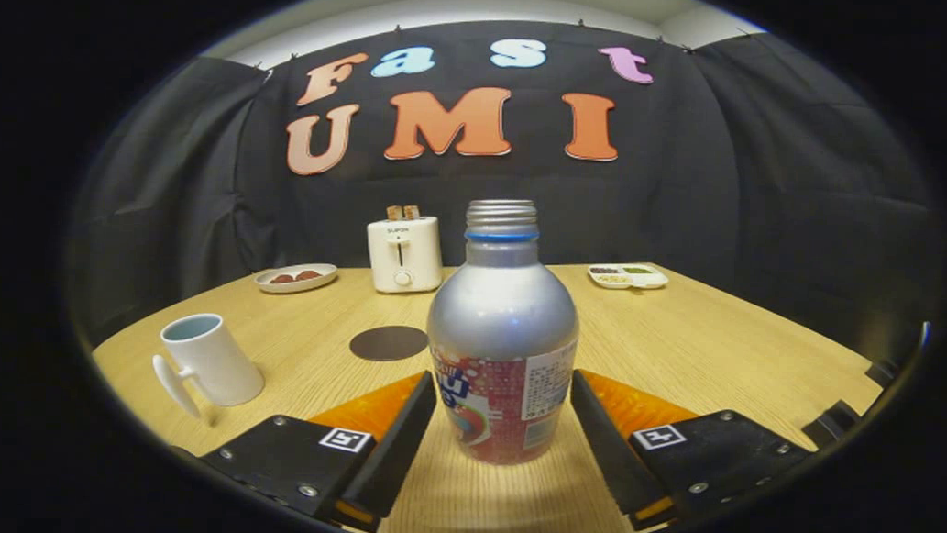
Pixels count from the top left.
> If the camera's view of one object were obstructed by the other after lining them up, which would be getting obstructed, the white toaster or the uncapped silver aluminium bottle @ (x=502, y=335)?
the white toaster
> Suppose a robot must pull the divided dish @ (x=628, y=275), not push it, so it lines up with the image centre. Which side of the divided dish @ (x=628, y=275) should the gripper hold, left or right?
left
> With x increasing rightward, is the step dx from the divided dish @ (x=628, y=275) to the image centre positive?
no
